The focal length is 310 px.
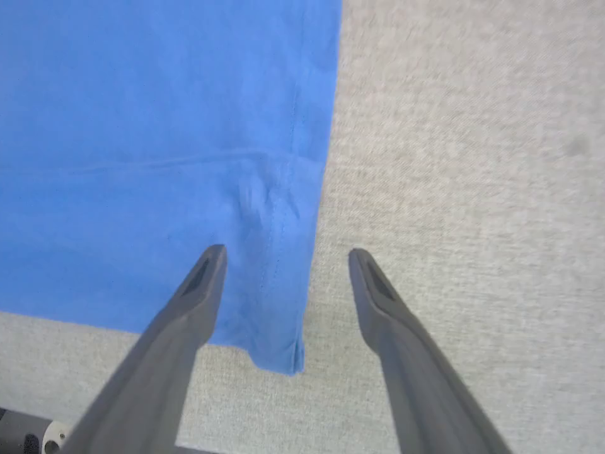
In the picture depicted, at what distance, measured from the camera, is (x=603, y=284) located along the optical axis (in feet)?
0.476

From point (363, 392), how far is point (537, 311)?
0.281 ft

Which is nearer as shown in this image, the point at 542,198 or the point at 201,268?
the point at 201,268

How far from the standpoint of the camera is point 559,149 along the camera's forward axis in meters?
0.142

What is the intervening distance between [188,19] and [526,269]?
7.49 inches

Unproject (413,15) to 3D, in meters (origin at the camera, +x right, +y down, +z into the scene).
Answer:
(0.049, -0.094, 0.140)

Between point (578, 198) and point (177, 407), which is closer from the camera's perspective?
point (177, 407)

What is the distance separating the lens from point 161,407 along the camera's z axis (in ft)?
0.195

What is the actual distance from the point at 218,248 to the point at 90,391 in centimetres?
13.8

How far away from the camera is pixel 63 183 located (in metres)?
0.140

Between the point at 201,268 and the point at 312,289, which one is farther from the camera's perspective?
the point at 312,289

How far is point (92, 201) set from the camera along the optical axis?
0.141 metres

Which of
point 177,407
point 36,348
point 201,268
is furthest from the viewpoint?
point 36,348

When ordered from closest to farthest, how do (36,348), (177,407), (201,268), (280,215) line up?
(177,407) < (201,268) < (280,215) < (36,348)

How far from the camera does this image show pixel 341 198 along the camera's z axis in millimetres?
141

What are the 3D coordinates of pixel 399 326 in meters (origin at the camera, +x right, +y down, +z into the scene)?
(0.023, 0.024, 0.078)

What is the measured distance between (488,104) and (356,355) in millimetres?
125

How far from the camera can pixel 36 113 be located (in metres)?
0.139

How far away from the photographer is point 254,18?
5.44 inches

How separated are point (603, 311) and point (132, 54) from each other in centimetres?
24.7

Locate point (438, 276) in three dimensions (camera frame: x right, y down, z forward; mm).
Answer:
(60, 22, 143)

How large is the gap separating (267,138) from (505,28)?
4.53 inches

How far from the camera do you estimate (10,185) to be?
0.460ft
